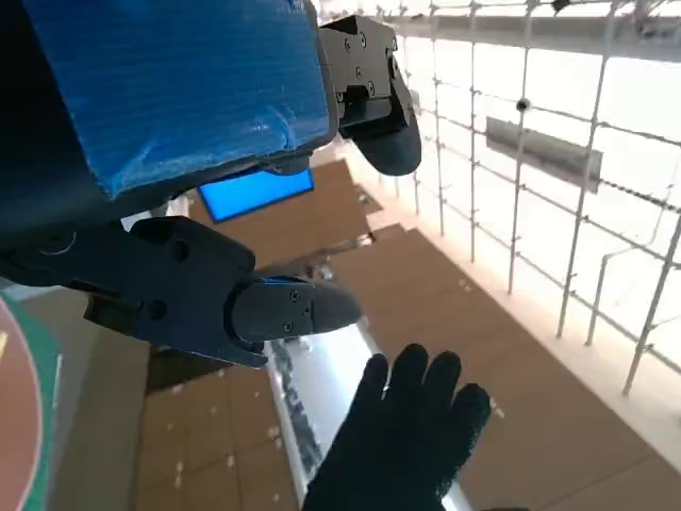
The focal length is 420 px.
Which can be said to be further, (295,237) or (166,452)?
(295,237)

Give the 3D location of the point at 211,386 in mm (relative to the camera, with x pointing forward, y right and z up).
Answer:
(3054, -939, -945)

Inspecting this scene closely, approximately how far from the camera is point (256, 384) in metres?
3.053

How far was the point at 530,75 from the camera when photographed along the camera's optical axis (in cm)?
342.7

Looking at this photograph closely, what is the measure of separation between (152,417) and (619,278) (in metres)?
3.458

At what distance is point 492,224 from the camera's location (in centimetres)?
426.3

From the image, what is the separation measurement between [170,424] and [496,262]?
3.288m

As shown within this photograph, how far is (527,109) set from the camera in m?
3.531

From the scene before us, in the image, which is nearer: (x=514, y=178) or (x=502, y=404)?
(x=502, y=404)

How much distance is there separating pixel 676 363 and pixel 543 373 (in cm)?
84.1

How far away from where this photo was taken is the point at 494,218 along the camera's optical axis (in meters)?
4.222

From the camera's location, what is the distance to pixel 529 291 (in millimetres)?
3851

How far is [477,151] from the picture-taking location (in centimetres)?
429.2

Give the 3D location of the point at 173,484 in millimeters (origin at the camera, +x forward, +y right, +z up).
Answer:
(2475, -989, -1357)

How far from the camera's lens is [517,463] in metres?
2.323

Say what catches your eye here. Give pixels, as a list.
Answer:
- pink bowl (12, 425)
- blue tape (181, 85)

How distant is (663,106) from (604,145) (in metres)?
0.468
